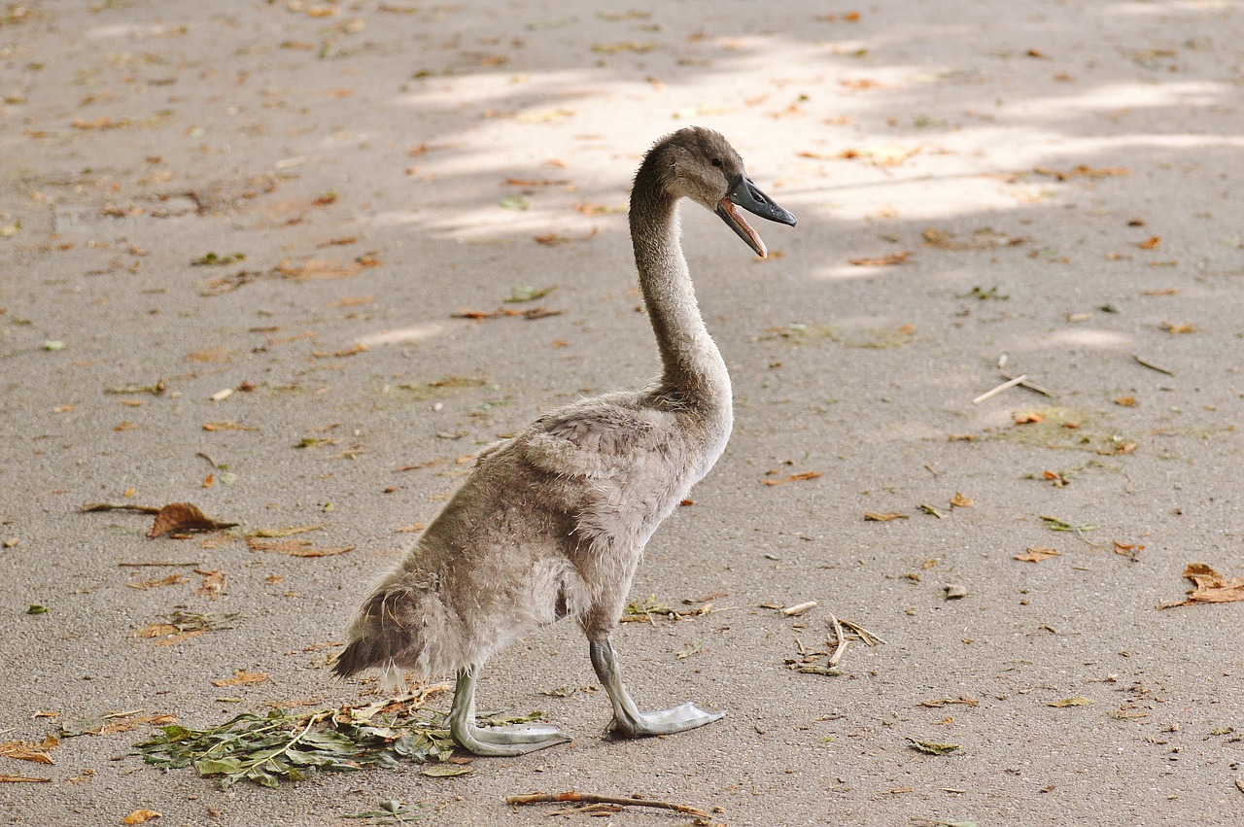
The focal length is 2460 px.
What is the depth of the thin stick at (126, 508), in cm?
1089.1
